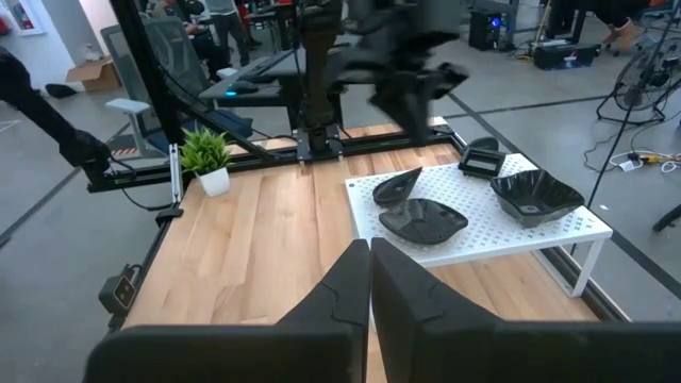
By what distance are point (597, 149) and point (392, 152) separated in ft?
7.265

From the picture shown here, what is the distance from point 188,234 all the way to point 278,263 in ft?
0.756

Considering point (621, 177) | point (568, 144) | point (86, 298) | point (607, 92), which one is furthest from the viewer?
point (607, 92)

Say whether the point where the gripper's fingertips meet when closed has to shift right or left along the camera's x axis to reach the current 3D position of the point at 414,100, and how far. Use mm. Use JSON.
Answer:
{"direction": "right", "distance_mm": 70}

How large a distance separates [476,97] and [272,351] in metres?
3.752

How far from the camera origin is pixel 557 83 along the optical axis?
3473mm

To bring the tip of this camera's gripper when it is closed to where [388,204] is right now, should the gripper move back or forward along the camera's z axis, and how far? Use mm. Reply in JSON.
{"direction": "forward", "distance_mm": 406}

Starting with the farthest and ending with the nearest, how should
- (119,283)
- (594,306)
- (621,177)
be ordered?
(621,177), (119,283), (594,306)

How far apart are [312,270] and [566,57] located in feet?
14.499

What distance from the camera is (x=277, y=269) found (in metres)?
0.621

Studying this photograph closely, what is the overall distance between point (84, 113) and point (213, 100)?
3.899 m

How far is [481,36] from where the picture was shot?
479.2cm

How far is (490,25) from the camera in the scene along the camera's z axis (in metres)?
4.664

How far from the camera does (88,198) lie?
98.26 inches

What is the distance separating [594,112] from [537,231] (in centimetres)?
316.2

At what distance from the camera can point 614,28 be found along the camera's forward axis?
378.8 centimetres

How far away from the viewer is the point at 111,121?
3803 millimetres

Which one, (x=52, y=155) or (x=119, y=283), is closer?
(x=119, y=283)

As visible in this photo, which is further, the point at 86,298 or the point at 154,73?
the point at 86,298

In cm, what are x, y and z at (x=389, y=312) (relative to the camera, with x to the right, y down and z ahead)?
(1.2, 2.8, 8.0)

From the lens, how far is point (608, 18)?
372.7 cm

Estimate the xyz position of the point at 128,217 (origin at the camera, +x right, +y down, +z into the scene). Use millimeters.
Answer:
(-1369, 160, 2252)

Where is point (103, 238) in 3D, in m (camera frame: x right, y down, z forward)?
(-1.418, 0.277, 2.085)

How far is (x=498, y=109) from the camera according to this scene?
3104mm

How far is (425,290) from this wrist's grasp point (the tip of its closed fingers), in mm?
39

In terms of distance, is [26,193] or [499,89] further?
[499,89]

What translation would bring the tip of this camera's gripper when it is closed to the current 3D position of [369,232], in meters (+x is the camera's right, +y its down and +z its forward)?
(0.034, 0.036, 0.369)
